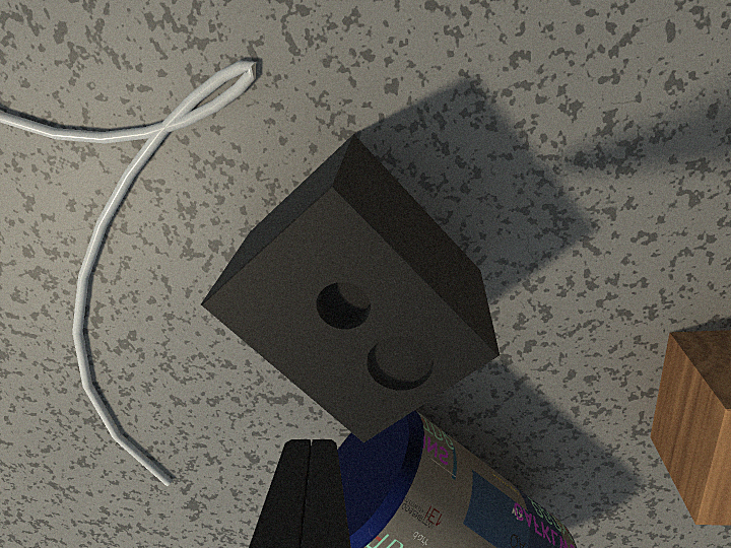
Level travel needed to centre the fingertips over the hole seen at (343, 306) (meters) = 0.010
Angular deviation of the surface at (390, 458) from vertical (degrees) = 0
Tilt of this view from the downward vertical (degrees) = 28
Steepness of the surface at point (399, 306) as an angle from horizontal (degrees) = 0
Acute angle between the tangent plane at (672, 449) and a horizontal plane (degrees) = 90
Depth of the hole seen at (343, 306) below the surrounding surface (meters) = 0.009
